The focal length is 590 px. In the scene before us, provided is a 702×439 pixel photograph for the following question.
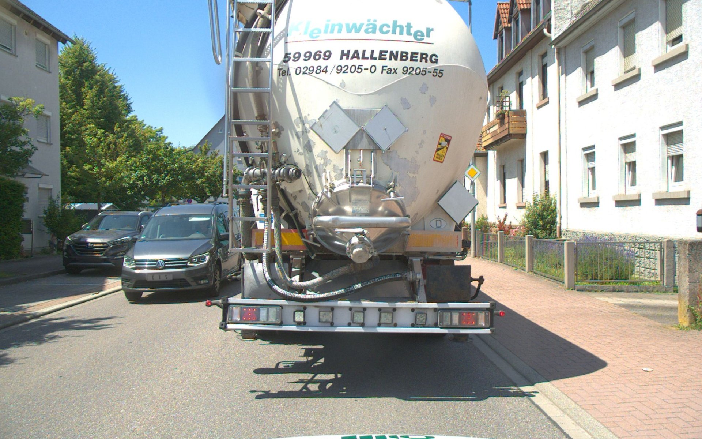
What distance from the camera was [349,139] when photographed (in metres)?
5.01

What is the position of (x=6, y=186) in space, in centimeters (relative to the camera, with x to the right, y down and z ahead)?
(-1066, -86, 1795)

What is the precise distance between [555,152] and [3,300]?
1664cm

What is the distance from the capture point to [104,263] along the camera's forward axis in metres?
15.2

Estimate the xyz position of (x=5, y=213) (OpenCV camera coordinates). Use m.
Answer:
(-10.61, -0.06, 17.84)

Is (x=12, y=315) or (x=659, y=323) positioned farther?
(x=12, y=315)

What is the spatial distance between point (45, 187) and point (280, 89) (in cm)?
2108

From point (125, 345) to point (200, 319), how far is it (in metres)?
1.67

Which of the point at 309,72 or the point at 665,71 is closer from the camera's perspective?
the point at 309,72

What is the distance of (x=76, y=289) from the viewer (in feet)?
41.8

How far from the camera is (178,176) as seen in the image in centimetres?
2676

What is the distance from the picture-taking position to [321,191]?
204 inches

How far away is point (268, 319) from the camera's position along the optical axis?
4924 millimetres

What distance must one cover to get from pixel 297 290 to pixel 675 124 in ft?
36.9

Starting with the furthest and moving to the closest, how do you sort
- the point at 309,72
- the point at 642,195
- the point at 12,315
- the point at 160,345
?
the point at 642,195
the point at 12,315
the point at 160,345
the point at 309,72

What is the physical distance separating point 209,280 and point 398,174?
7395mm

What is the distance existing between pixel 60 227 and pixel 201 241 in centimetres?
1351

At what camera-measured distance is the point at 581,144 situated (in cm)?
1816

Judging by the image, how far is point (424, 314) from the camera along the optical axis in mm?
5015

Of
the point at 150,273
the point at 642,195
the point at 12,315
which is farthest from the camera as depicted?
the point at 642,195

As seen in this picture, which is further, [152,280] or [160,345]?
[152,280]

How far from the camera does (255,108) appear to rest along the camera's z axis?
5.36m

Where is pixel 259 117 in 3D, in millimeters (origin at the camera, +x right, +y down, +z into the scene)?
(-875, -847, 5320)
